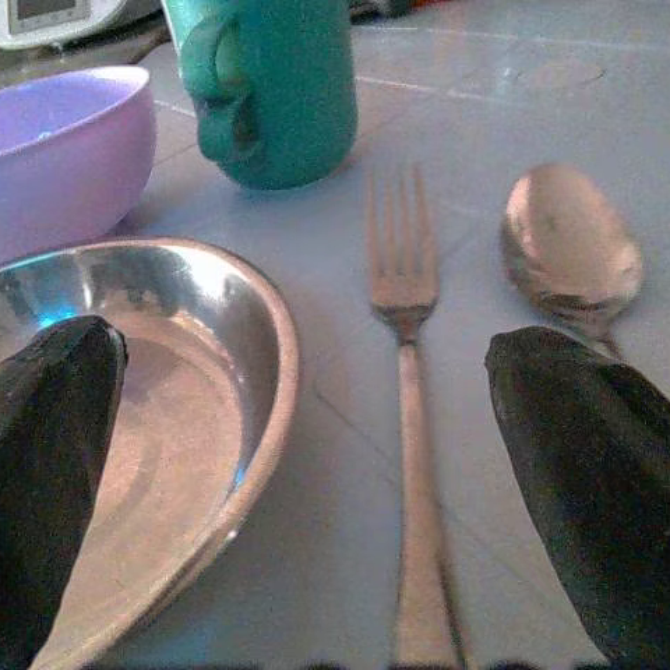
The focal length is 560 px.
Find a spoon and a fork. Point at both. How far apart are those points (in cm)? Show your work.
Spoon: pixel (571, 244), depth: about 16.8 cm
Fork: pixel (402, 302), depth: about 18.2 cm
Difference in the image plane: about 5.1 cm
Depth difference = 18.2 - 16.8 = 1.4 cm
Straight-line distance = sqrt(difference in the image plane^2 + depth difference^2) = sqrt(5.1^2 + 1.4^2) = 5.3 cm
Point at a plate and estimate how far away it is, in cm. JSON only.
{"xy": [173, 376], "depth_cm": 17.4}
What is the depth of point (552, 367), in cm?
8.0
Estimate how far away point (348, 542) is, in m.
0.123
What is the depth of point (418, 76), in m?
0.370
